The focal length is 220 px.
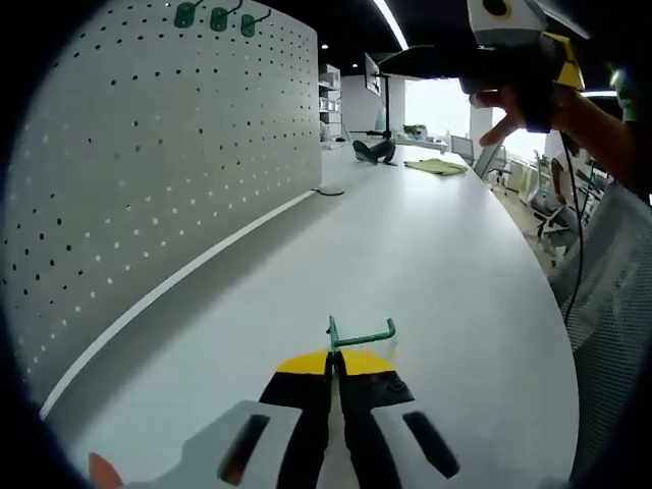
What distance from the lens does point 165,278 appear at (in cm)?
18.6

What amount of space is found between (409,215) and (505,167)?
5.128 metres

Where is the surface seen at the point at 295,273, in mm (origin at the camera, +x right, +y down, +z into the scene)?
(-36, 24, 215)

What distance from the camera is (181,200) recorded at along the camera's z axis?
189 millimetres

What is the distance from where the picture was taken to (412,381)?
0.376 feet

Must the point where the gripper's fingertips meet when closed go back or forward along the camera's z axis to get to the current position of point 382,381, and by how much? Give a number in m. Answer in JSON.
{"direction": "back", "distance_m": 0.054}

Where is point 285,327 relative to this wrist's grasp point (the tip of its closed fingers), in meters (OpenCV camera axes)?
(-0.033, 0.010, 0.034)

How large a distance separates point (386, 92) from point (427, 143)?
4.306 feet

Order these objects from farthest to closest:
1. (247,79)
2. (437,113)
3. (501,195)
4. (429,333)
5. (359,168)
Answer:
(437,113) > (501,195) > (359,168) > (247,79) > (429,333)

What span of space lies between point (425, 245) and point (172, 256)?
11.89 inches

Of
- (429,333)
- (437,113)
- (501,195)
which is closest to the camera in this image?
(429,333)

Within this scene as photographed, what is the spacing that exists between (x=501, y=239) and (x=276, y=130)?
396mm

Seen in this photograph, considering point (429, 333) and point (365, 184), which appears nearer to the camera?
point (429, 333)

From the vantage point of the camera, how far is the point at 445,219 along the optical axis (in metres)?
0.321

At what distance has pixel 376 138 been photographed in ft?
6.625

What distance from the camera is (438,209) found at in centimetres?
36.2

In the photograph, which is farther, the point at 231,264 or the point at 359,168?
the point at 359,168

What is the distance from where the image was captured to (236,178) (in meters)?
0.253

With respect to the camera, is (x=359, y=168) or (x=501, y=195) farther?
(x=501, y=195)

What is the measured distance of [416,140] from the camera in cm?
289.9

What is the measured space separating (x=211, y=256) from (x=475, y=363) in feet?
0.978

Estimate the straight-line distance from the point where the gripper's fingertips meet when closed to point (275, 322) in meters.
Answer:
0.057

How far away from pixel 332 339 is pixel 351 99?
5984 mm

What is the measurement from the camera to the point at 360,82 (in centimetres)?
434.2

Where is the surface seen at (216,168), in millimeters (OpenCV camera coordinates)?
(-138, -98, 220)

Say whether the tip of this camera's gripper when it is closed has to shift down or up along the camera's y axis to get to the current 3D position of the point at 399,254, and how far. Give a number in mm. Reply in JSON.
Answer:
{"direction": "up", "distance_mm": 46}

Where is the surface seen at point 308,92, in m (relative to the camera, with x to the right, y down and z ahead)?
(-0.044, -0.296, 0.324)
